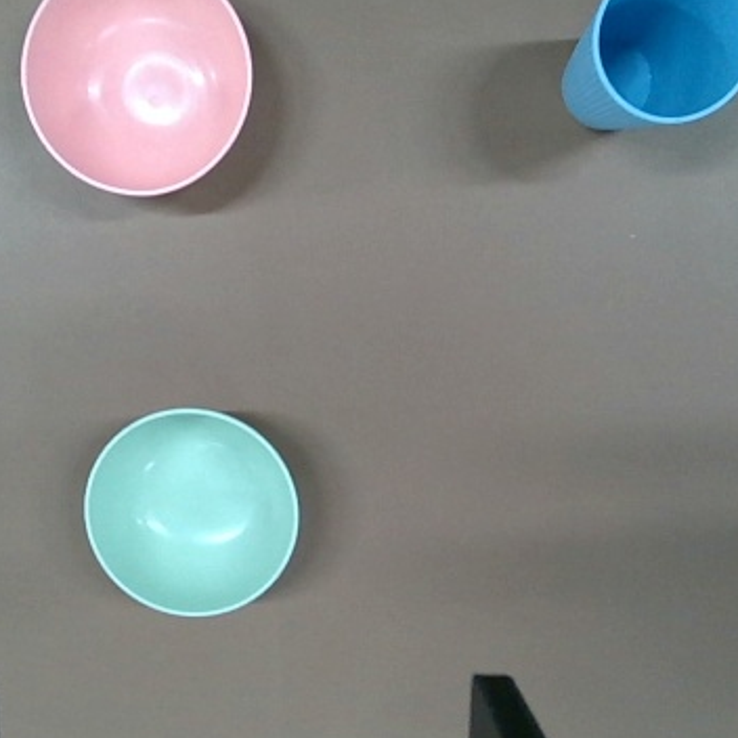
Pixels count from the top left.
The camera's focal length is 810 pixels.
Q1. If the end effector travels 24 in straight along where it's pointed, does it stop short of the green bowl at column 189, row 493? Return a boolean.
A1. False

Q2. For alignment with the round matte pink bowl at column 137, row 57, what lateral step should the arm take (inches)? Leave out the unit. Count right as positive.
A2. -3.3

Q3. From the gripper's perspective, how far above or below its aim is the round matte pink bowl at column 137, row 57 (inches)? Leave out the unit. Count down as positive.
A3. -9.1

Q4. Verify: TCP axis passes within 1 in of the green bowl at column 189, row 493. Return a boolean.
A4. False

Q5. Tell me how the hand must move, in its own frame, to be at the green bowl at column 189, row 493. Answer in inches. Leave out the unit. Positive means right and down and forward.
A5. -2.2, 2.0, 15.2

